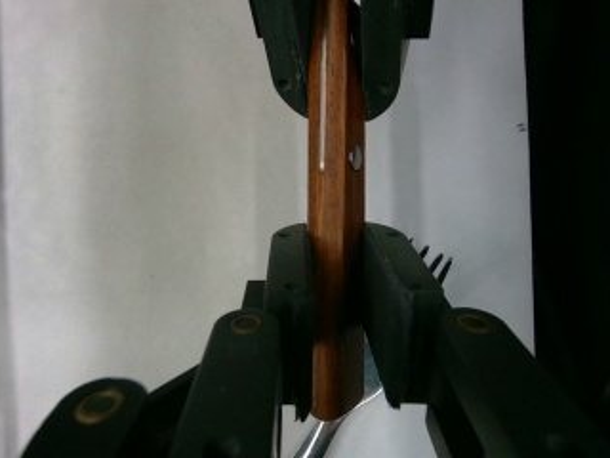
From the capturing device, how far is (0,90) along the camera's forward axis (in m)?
0.185

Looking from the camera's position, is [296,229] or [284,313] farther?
[296,229]

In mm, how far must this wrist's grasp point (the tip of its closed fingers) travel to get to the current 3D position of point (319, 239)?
27

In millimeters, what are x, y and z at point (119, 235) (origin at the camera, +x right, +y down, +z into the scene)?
(-78, 3, 172)

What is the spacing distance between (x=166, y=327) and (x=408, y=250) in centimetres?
11.9

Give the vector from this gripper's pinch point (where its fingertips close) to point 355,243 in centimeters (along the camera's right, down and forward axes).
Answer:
(0.2, -0.5, -2.3)

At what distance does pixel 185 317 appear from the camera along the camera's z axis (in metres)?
0.165

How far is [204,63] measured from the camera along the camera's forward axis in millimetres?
166

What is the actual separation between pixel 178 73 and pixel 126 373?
12.5cm

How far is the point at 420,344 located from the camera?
2.71 inches

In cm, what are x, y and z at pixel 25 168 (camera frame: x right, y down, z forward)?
(-12.5, -2.7, 18.2)

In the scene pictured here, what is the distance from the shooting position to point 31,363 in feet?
0.589

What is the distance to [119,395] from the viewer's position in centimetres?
5.4

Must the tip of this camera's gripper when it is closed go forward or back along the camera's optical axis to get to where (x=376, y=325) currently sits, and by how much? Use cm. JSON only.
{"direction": "back", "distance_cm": 3.2}

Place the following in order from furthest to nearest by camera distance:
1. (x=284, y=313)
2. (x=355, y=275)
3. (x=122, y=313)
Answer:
(x=122, y=313) > (x=355, y=275) > (x=284, y=313)

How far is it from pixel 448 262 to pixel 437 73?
0.067m

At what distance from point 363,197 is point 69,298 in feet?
0.481

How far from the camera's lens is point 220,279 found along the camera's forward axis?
163mm

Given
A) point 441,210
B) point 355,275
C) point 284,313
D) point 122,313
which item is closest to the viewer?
point 284,313

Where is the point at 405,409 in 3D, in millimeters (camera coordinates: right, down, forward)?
(36, 65, 148)

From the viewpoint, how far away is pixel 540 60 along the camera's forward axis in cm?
15.0

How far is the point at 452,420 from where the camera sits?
0.063 m

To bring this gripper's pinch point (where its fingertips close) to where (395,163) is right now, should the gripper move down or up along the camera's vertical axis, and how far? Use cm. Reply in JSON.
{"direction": "up", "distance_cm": 3.1}

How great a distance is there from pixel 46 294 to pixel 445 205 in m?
0.170

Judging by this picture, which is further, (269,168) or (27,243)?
(27,243)
